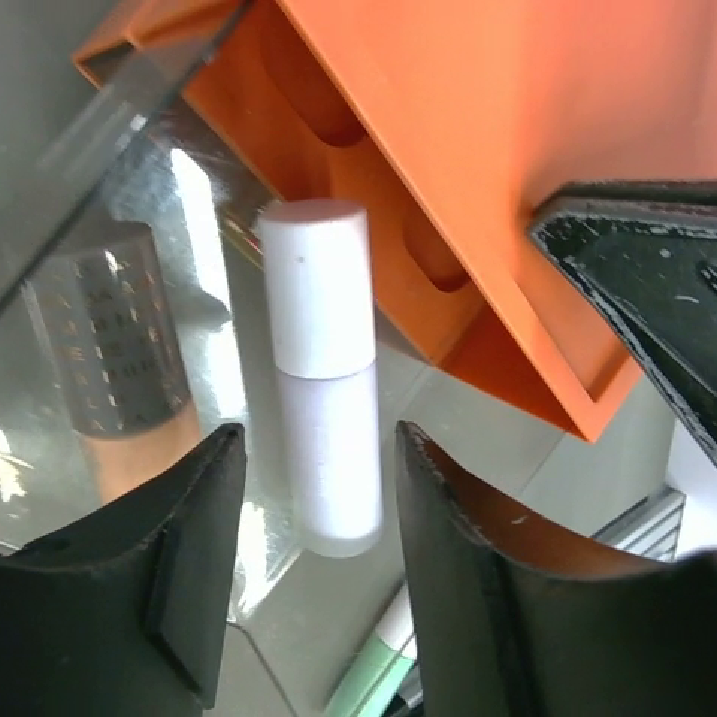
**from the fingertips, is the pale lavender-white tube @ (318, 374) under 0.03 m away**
Yes.

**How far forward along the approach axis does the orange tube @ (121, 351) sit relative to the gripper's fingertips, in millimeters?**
9 mm from the fingertips.

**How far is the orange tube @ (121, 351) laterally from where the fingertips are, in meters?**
Around 0.047 m to the left.

